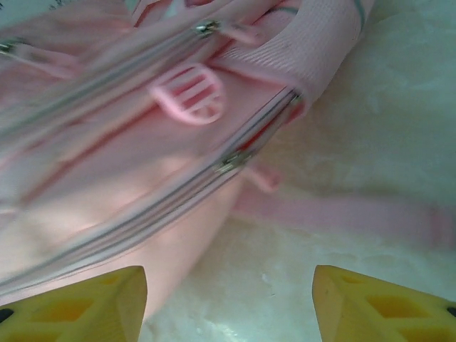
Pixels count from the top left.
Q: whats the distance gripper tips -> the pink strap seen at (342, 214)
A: ~14.6 centimetres
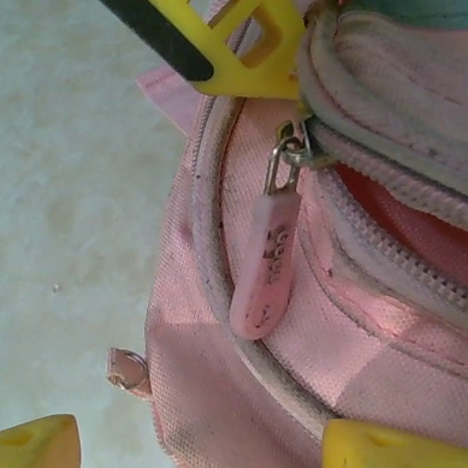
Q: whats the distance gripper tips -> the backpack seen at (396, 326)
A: ~4.2 centimetres
